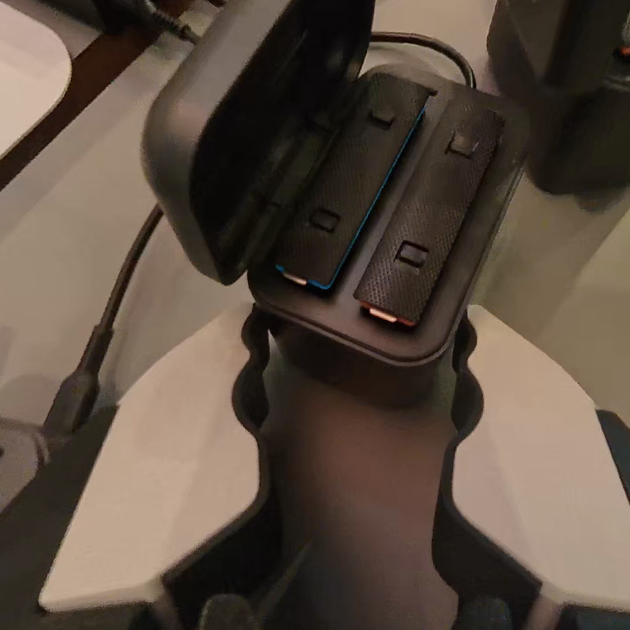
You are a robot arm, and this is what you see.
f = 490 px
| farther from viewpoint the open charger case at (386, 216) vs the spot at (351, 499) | The spot at (351, 499) |
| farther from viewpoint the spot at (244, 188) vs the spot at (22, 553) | The spot at (244, 188) |
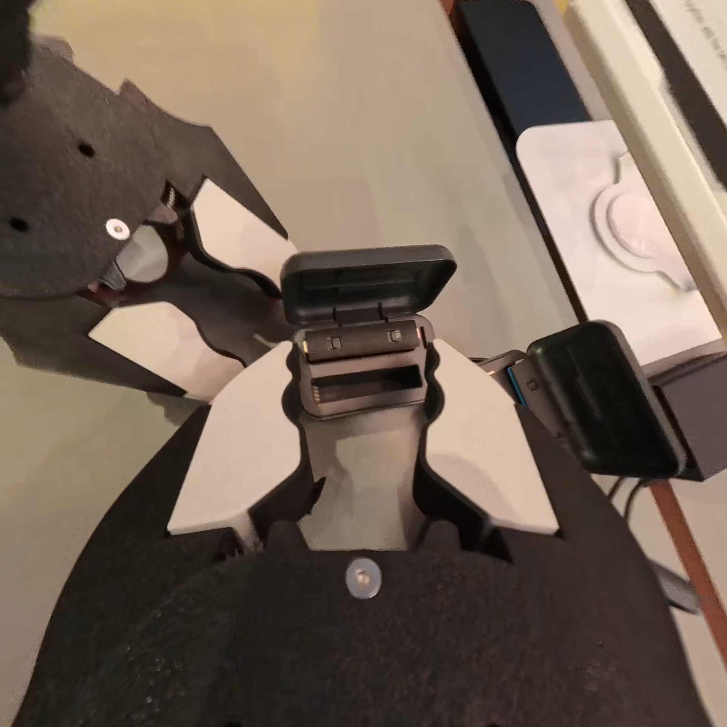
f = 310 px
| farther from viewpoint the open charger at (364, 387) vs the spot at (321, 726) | The open charger at (364, 387) |
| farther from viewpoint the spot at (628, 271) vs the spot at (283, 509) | The spot at (628, 271) |
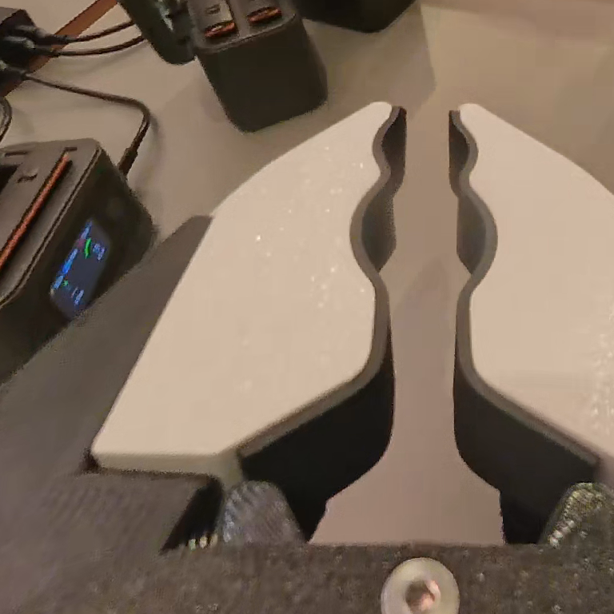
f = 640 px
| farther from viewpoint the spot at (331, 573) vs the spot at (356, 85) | The spot at (356, 85) |
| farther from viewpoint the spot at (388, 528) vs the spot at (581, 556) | The spot at (388, 528) |
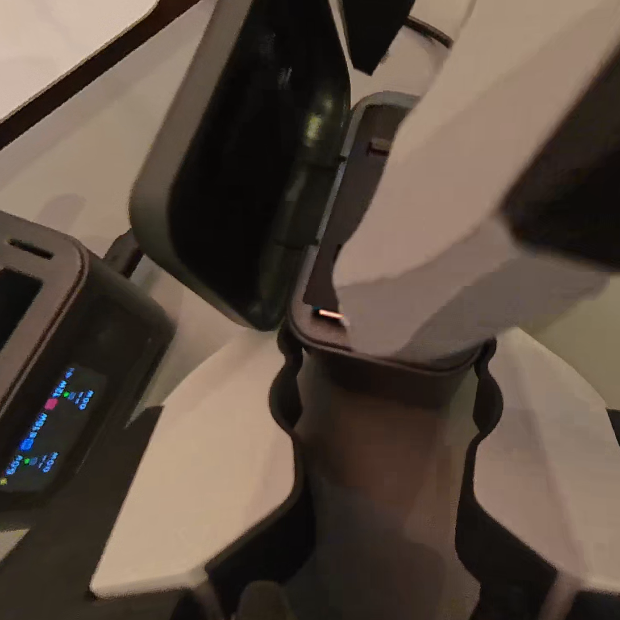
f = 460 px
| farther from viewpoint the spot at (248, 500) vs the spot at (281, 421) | The spot at (281, 421) |
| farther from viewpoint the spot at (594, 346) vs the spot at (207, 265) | The spot at (594, 346) |
